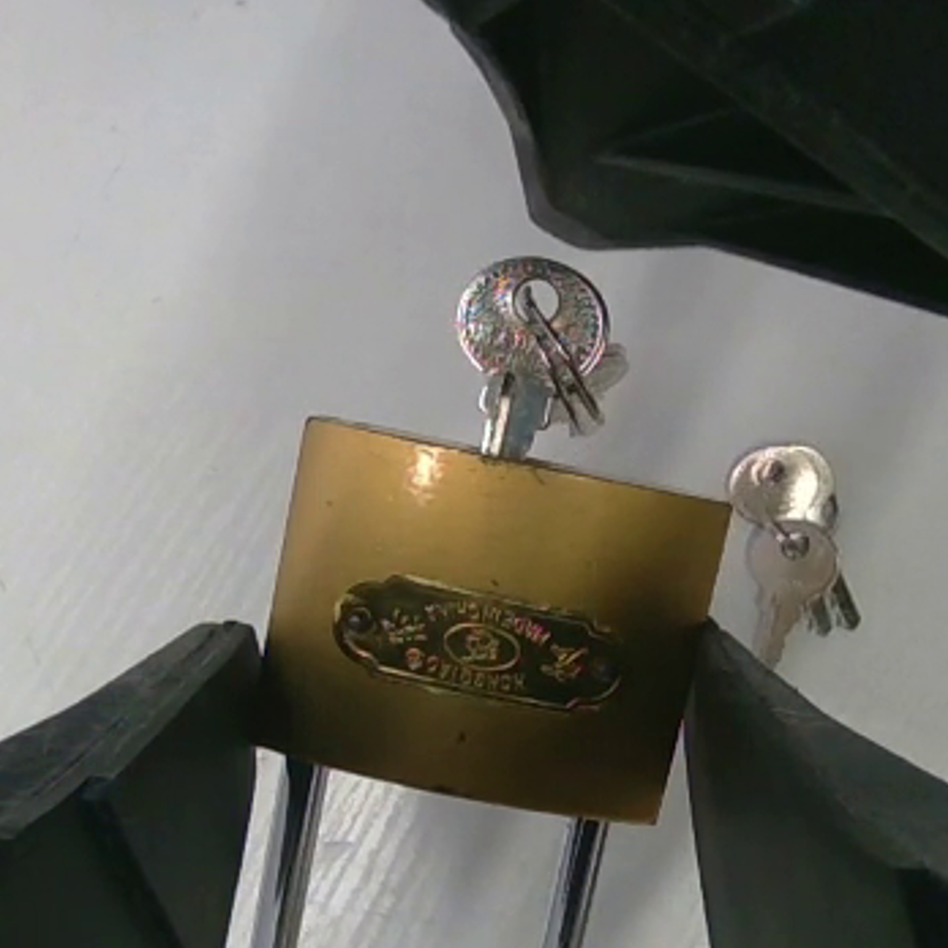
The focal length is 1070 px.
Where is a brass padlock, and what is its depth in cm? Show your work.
Location: (483, 619)
Edge pixels: (277, 584), (691, 668)
Apparent span = sqrt((691 - 277)^2 + (668 - 584)^2) = 422 px
Real span: about 5.5 cm
Distance from the camera = focal length * real span / apparent span = 1070 * 5.5 / 422 = 13.9 cm
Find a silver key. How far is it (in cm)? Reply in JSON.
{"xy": [794, 559], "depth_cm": 23.7}
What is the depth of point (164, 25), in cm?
26.9
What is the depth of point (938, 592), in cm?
23.8
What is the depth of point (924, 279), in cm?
11.4
